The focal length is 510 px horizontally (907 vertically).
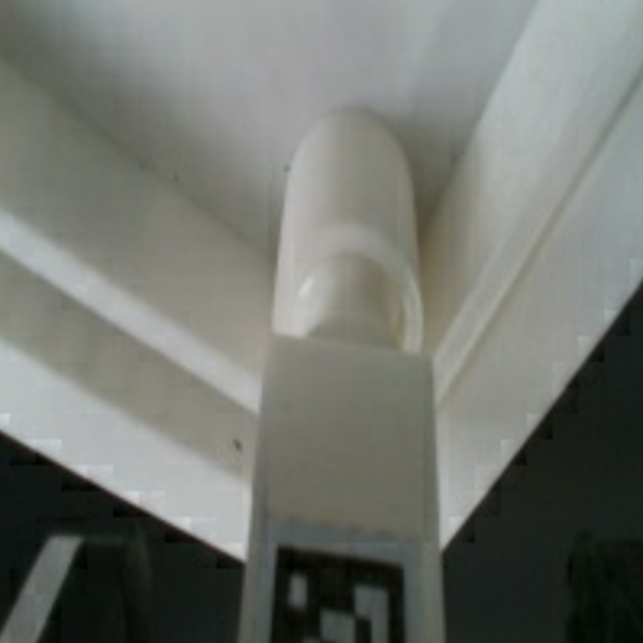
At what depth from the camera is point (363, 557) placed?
0.07 m

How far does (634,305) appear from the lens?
0.14 meters

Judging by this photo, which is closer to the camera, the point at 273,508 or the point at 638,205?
the point at 273,508

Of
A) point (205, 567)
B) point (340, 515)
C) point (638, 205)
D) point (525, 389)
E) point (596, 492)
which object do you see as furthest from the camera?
point (205, 567)

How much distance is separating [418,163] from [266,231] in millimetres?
39

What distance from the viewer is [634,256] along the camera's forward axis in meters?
0.10

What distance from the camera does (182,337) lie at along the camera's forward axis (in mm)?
110

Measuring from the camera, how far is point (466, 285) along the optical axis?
0.363ft

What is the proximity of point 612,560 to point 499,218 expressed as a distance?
4.2 centimetres

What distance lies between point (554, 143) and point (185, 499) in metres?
0.10

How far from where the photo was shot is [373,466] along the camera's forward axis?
72 millimetres

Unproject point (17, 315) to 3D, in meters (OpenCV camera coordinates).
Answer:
(-0.071, -0.001, 0.120)

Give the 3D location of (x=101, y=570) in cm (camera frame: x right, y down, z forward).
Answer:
(-3.3, 2.1, 7.8)

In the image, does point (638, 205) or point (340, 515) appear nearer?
point (340, 515)

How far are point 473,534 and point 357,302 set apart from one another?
0.11 m

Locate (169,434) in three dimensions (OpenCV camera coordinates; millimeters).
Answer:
(-38, 16, 128)

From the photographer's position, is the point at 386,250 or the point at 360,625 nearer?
the point at 360,625

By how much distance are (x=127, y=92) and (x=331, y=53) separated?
0.05 m

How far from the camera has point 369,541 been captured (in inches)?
2.65

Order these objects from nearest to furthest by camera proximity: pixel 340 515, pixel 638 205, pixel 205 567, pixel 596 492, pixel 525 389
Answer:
pixel 340 515
pixel 638 205
pixel 525 389
pixel 596 492
pixel 205 567

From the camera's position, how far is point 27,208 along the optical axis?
0.339ft

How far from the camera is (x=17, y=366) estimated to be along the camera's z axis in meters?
0.12
